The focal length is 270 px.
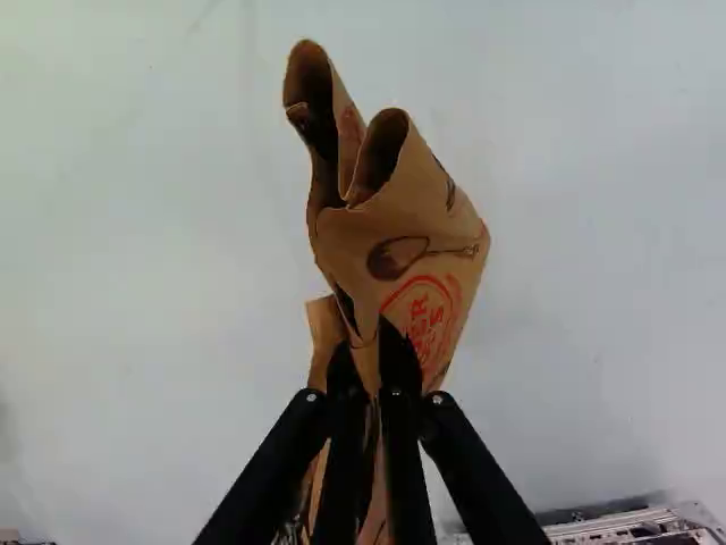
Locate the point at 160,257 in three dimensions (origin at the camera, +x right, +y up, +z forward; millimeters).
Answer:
(-535, 69, 676)

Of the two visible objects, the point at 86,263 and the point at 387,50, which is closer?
the point at 387,50

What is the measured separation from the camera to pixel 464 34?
1.609 feet

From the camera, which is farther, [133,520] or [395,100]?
[133,520]

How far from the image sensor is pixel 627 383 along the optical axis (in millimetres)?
537

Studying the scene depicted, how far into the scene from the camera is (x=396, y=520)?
0.08 m

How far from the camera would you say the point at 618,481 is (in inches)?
22.58

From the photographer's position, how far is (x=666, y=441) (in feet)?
1.78

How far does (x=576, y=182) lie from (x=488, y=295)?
0.26 meters

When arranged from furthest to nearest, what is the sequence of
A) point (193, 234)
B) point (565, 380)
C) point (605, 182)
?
1. point (193, 234)
2. point (565, 380)
3. point (605, 182)

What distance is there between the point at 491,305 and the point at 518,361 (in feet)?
0.44

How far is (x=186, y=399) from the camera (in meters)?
0.74

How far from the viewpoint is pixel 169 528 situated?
2.783 ft

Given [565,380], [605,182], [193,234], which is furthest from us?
[193,234]

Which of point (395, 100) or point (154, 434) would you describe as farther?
point (154, 434)

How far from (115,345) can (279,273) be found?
0.56 meters

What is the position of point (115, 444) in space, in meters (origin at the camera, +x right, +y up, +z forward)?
(-0.805, -0.499, 0.820)

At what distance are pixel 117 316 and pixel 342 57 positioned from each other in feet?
2.82

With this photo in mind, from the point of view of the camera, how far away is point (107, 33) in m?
0.61

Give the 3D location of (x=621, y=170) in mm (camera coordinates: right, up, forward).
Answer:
(451, 207, 481)

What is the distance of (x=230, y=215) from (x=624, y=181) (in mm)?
800

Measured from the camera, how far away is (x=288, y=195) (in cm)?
59.2

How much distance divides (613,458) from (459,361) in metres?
0.39
